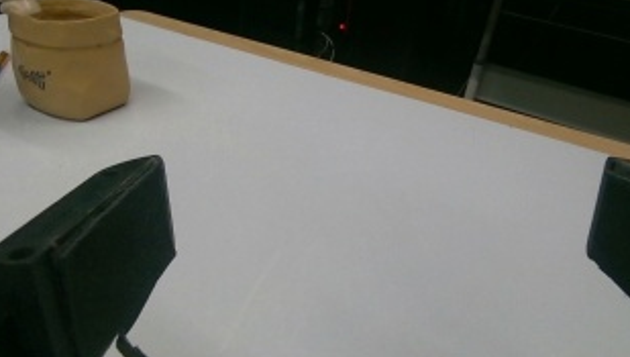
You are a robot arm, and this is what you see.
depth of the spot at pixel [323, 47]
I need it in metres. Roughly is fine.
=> 1.97 metres
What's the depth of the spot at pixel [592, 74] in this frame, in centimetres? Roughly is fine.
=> 143 centimetres
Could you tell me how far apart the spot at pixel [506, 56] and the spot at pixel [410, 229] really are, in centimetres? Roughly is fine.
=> 151 centimetres
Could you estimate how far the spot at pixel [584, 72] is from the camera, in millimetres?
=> 1441 millimetres
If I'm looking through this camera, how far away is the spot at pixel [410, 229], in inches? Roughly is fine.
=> 11 inches
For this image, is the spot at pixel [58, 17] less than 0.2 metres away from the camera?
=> no
